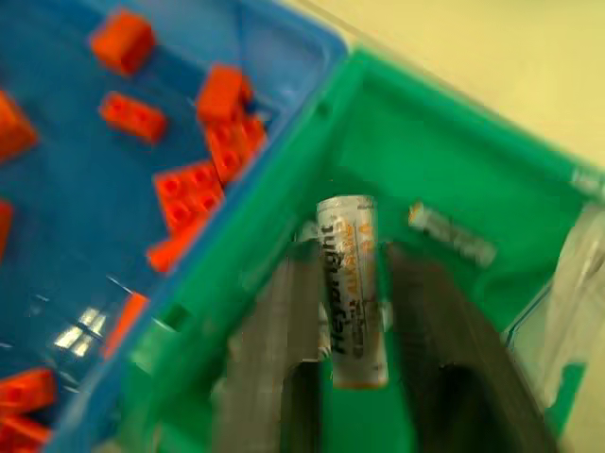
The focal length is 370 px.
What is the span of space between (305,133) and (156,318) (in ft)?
0.274

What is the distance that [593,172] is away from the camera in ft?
0.473

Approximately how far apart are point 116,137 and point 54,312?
10.4 centimetres

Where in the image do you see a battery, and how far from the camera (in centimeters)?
[351, 288], 9.3 centimeters

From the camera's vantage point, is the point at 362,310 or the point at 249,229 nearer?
the point at 362,310

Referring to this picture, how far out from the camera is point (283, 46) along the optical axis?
19.3 centimetres

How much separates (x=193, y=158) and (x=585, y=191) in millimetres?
191

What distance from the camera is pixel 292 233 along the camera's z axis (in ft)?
0.623

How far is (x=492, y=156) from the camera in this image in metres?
0.157

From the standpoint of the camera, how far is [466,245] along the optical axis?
8.26 inches

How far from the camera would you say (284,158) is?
137 millimetres

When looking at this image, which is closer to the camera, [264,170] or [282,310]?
[282,310]

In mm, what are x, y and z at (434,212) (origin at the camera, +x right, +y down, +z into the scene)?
(77, -8, 210)

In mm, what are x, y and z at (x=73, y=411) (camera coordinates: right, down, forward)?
(-68, 56, 112)

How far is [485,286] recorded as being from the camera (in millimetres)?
209

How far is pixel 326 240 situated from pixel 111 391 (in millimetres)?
82

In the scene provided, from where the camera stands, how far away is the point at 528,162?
0.149m
